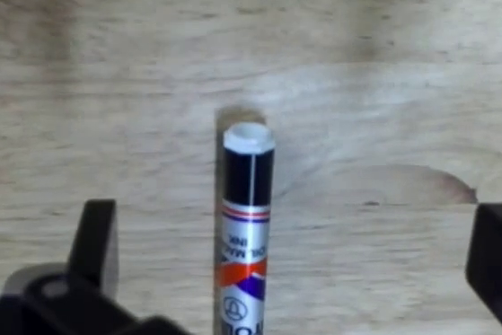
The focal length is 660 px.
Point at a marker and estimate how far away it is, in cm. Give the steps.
Location: (247, 242)
Endpoints: (219, 247), (267, 249)
Size in pixels = √((267 - 219)² + (249 - 247)²) = 48 px
Physical size ≈ 1.5 cm
Depth = focal length · physical size / size in pixels = 660 · 1.5 / 48 = 20.6 cm
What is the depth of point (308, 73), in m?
0.205
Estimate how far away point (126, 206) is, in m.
0.221
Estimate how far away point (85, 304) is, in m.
0.111
